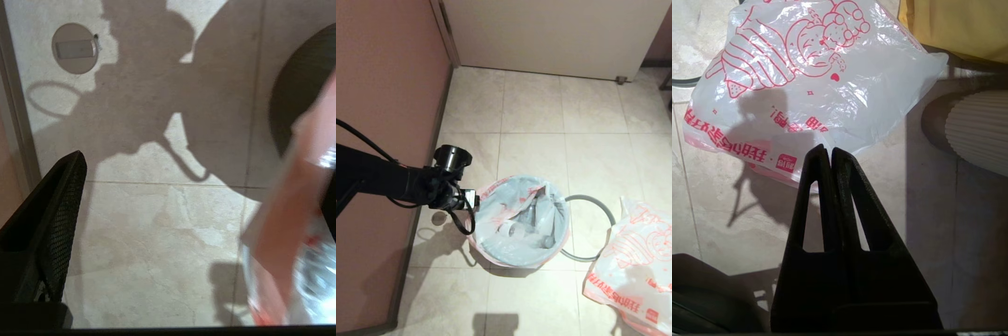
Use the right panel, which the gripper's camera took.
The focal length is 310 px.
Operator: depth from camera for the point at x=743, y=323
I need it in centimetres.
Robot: I'd estimate 65.0 cm.
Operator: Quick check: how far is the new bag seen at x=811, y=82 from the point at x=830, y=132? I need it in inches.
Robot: Approximately 3.6 in.
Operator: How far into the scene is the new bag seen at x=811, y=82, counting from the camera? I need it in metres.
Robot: I'd say 0.519 m.
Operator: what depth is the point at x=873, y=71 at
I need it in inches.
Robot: That's 21.2 in.
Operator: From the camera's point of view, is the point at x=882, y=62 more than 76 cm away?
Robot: No
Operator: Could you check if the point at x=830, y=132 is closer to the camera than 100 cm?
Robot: Yes
